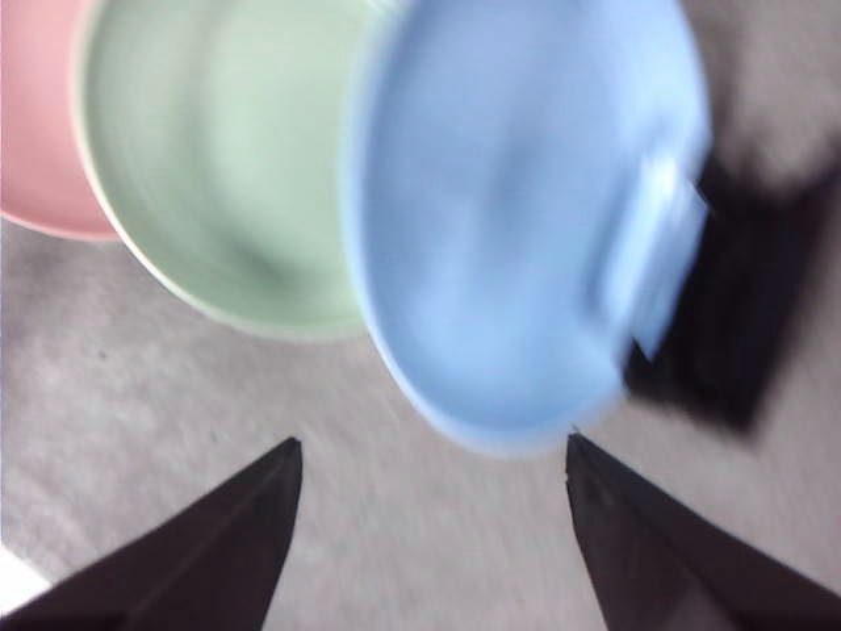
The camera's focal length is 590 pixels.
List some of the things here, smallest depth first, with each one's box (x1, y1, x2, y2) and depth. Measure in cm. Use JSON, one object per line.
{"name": "blue plate", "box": [344, 0, 711, 454], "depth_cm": 25.9}
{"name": "green plate", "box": [75, 0, 377, 337], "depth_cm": 28.5}
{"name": "pink plate", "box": [0, 0, 117, 239], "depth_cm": 34.3}

